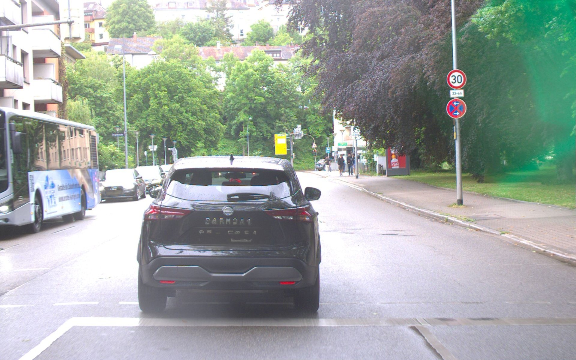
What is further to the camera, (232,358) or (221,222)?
(221,222)

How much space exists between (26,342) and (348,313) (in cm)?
335

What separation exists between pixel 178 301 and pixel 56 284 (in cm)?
397

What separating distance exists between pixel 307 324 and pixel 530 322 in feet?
7.16

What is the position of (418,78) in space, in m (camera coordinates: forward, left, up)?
(42.55, -5.50, 4.02)

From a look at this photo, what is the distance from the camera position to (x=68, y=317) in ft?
33.1

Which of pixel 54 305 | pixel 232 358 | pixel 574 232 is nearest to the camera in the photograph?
pixel 232 358

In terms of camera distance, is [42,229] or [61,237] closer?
[61,237]

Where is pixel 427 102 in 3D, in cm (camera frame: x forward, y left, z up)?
(5263, -725, 378)

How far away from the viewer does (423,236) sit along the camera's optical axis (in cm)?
2071

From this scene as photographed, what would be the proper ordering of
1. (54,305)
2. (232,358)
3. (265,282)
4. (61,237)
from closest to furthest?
(232,358) → (265,282) → (54,305) → (61,237)

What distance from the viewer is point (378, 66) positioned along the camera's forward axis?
165ft

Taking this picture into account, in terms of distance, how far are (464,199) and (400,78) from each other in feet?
37.9

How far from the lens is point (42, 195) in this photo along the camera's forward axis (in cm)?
2444

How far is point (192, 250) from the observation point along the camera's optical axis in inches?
373

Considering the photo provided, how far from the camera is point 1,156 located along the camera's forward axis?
2401 cm

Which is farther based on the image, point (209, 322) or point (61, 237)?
point (61, 237)

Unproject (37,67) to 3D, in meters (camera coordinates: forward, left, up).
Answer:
(56.23, 13.59, 5.89)

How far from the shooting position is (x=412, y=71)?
42222 mm

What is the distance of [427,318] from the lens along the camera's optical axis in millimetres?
10288

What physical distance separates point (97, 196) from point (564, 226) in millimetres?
15302

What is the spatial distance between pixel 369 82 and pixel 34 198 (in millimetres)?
27037

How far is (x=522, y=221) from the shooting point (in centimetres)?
2369
